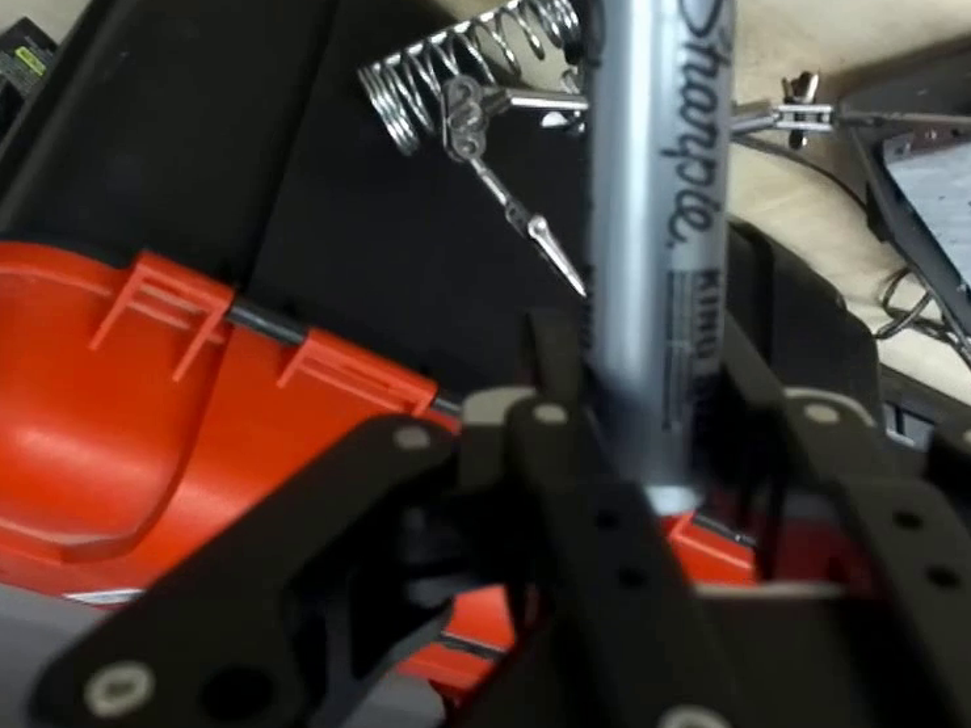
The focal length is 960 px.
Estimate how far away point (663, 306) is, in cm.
13.9
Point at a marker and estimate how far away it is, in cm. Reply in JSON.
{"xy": [661, 130], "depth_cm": 13.3}
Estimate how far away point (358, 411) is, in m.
0.274
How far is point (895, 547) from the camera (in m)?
0.093
